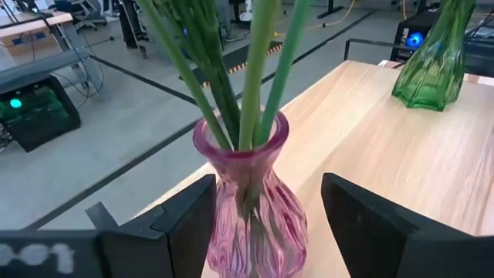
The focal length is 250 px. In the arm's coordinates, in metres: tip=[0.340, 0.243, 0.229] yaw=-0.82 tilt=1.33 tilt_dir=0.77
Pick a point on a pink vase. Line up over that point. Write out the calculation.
Pink vase: pixel (258, 243)
Spot straight below the gripper: (271, 185)
Gap right in the image ≈ -0.008 m
Gap up in the image ≈ -0.013 m
Image right, in the arm's axes = (cos(yaw), sin(yaw)) = (cos(-0.82), sin(-0.82)) = (0.682, -0.731)
Image up, in the arm's axes = (-sin(yaw), cos(yaw)) = (0.731, 0.682)
Move = gap right * image right + gap up * image up = -0.008 * (0.682, -0.731) + (-0.013) * (0.731, 0.682) = (-0.015, -0.003) m
Target = tip + move = (0.340, 0.243) + (-0.015, -0.003) = (0.325, 0.240) m
Distance to move = sqrt((-0.015)^2 + (-0.003)^2) = 0.015 m
Lined up already (within 0.02 m)? 0.015 < 0.02, so yes
